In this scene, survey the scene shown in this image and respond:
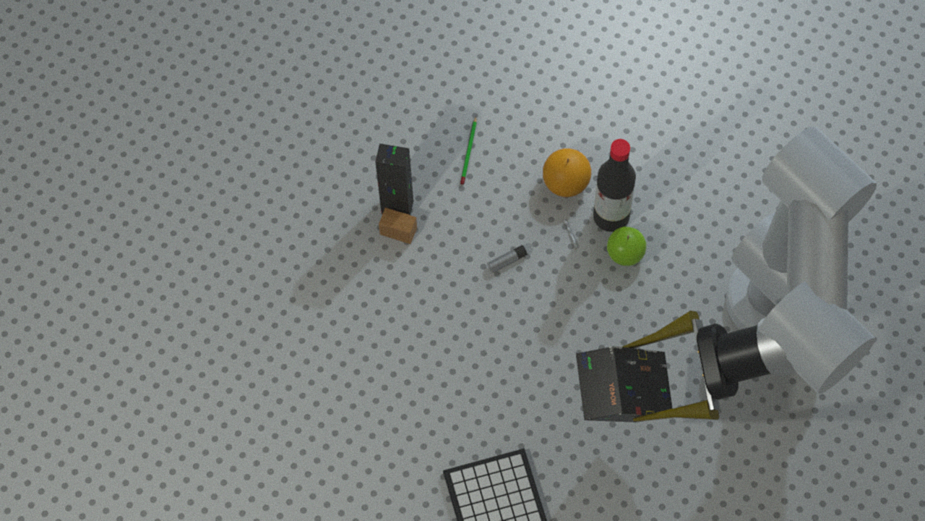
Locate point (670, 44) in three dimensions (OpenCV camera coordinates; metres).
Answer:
(0.355, -0.367, 3.176)

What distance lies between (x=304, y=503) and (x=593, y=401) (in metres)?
0.494

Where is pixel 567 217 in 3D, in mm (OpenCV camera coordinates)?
(171, -70, 3039)

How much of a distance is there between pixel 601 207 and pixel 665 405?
1.231 ft

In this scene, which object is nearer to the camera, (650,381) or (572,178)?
(650,381)

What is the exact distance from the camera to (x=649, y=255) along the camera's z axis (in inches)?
118.42

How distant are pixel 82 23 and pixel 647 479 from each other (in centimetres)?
124.8

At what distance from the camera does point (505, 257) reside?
2990 mm

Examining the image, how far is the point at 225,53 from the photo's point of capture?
3.181m

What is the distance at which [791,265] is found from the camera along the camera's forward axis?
2.581 meters

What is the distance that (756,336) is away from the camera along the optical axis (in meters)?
2.584

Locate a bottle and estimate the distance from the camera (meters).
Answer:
[614, 189], 2.897 meters

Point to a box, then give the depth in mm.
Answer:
[623, 383], 2649 mm

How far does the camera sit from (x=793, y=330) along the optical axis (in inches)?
99.62

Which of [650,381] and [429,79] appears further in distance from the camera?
[429,79]

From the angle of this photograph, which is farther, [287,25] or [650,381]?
[287,25]

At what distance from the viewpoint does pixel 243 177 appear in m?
3.078

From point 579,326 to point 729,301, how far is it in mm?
239

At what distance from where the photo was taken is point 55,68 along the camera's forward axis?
3.172 metres
